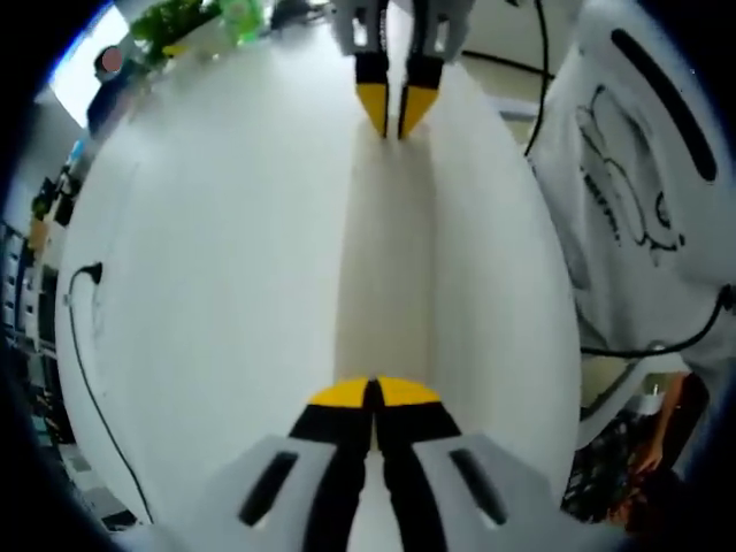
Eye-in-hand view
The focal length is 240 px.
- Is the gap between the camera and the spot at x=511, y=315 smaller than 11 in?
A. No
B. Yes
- B. Yes
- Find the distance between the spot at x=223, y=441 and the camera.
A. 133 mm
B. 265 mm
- A. 133 mm
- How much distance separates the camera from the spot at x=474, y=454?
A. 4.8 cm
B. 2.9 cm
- A. 4.8 cm
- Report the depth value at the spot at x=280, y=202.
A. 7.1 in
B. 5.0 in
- A. 7.1 in
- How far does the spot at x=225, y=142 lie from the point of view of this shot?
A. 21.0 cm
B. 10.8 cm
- A. 21.0 cm
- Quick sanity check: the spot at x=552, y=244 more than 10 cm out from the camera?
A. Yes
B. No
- A. Yes
